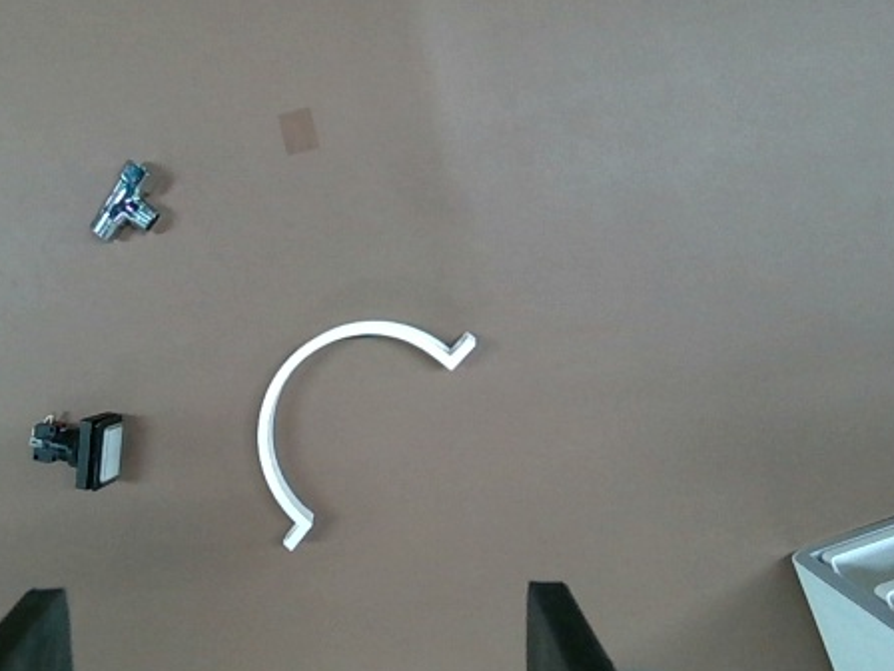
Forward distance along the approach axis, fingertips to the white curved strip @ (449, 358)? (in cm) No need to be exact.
38
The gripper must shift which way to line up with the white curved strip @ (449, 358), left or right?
right
